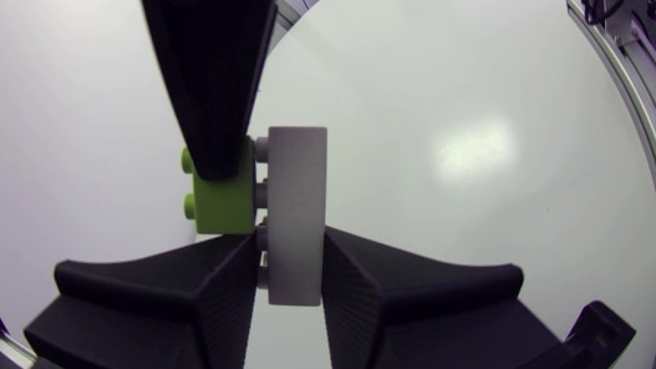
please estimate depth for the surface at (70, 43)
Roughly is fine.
About 42 cm
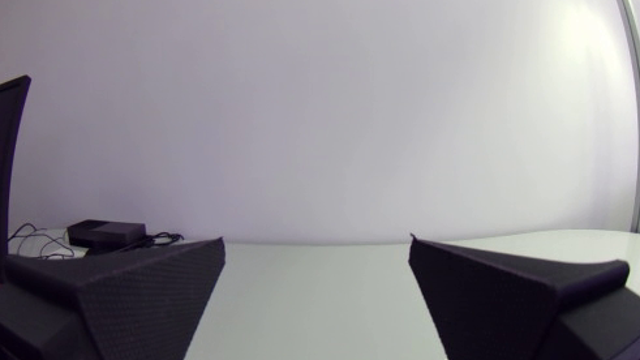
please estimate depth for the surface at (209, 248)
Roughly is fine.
About 9 cm
